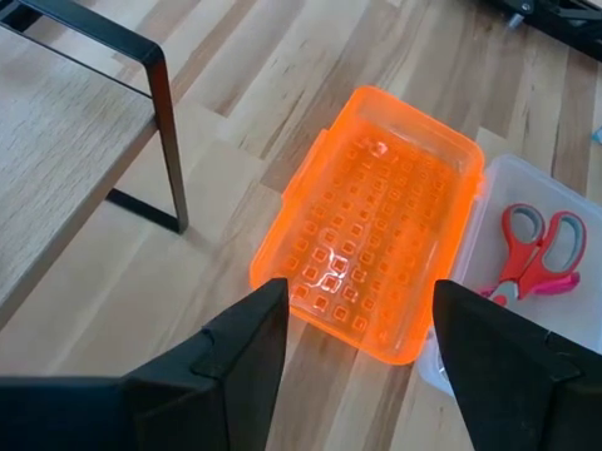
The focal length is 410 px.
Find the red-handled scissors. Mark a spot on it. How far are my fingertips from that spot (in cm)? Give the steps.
Where the fingertips would meet: pixel (369, 300), depth ≈ 11.0 cm
Red-handled scissors: pixel (527, 271), depth ≈ 34.3 cm
Forward = object depth - fingertip depth = 34.3 - 11.0 = 23.3 cm
Right of the fingertips ≈ 15.6 cm
Down from the fingertips ≈ 1.6 cm
Distance = √(forward² + right² + down²) = √(23.3² + 15.6² + 1.6²) = 28.1 cm
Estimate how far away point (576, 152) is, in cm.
45.2
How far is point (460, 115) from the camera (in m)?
0.432
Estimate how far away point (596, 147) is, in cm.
46.4
